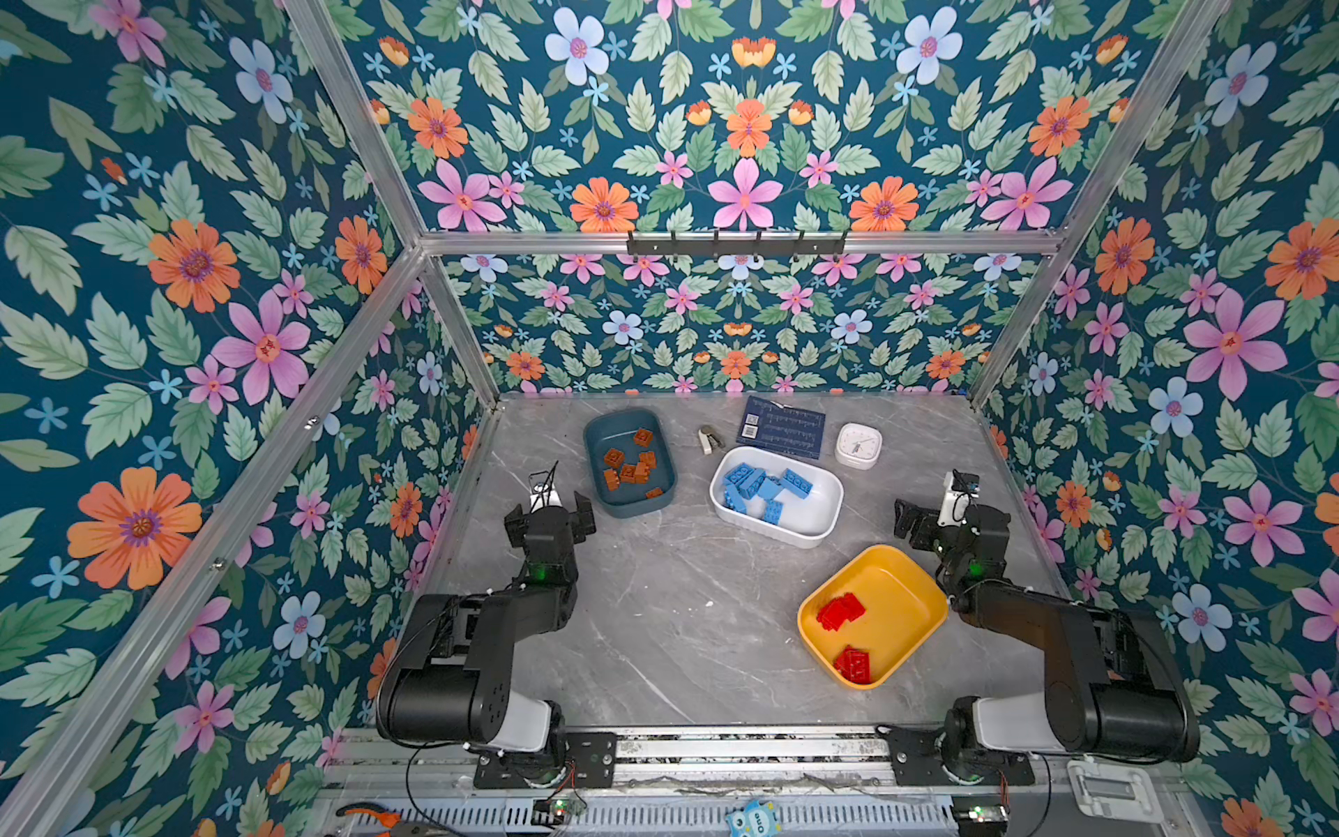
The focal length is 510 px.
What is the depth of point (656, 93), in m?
0.77
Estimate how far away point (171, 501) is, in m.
0.54
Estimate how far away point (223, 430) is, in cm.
59.8
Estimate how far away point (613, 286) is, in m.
1.04
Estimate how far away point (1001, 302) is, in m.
1.06
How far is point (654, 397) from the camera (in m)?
1.24
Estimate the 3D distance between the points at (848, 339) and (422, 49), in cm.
89.6
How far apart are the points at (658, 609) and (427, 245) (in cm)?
78.6
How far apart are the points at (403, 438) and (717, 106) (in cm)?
78.5
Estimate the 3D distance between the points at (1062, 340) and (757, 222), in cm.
62.9
